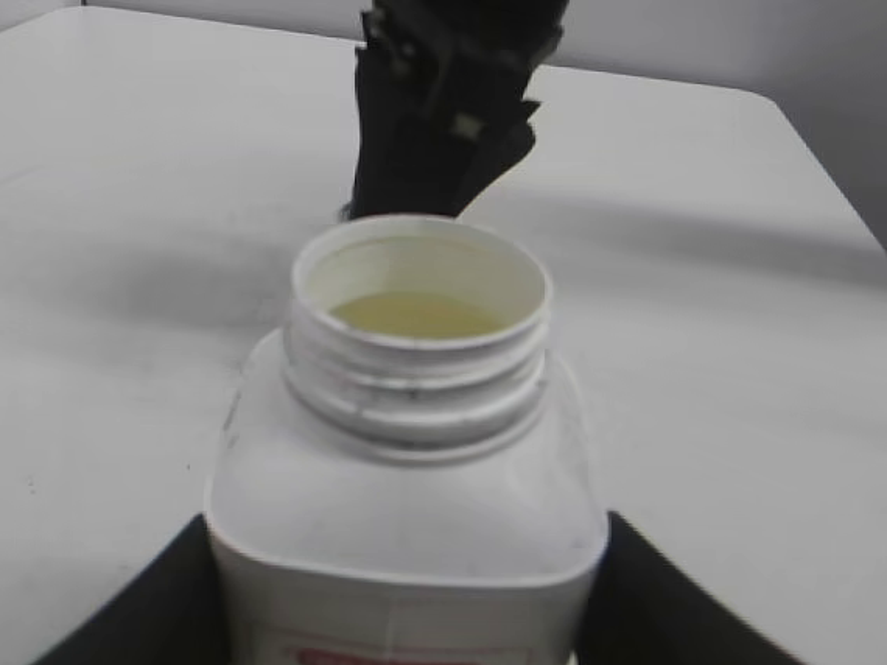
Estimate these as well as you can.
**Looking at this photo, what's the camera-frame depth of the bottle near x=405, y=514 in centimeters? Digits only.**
9.5

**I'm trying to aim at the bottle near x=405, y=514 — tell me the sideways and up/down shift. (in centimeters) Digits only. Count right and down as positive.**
-0.1, -2.3

